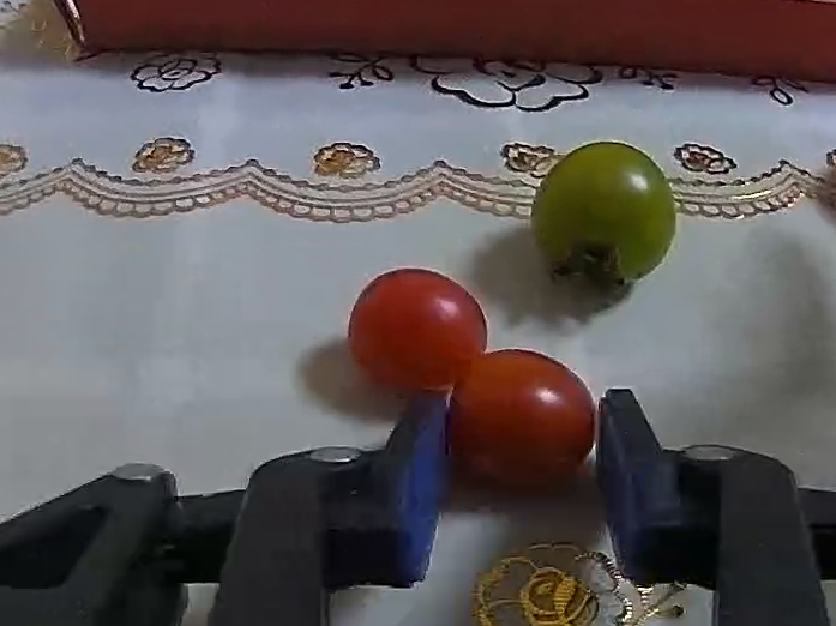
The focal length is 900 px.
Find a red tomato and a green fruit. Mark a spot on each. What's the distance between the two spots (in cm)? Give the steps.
Red tomato: pixel (419, 327), depth: about 17.8 cm
Green fruit: pixel (605, 203), depth: about 20.6 cm
Offset across the image: about 4.7 cm
Depth offset = 20.6 - 17.8 = 2.8 cm
Total distance = sqrt(offset across the image^2 + depth offset^2) = sqrt(4.7^2 + 2.8^2) = 5.5 cm
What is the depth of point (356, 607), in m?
0.141
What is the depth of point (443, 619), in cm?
14.1
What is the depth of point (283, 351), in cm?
19.2
